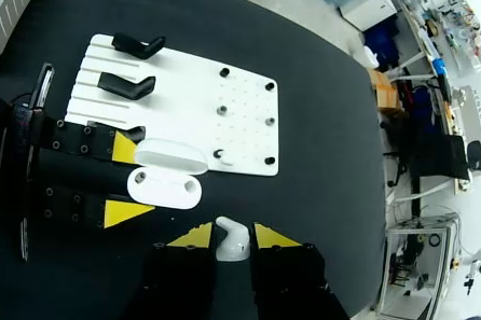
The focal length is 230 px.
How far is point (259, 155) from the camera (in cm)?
32.7
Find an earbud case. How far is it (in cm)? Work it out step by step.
Location: (163, 184)
Edges: (139, 167), (199, 182)
Size in pixels = √((199 - 139)² + (182 - 167)²) = 62 px
Actual size ≈ 4.1 cm
Distance = focal length × actual size / size in pixels = 230 × 4.1 / 62 = 15.2 cm
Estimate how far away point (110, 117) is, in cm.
24.2
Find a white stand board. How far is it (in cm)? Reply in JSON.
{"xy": [241, 111], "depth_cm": 32.8}
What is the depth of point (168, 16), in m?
0.316
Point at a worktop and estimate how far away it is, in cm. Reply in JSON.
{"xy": [316, 160], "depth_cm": 39.1}
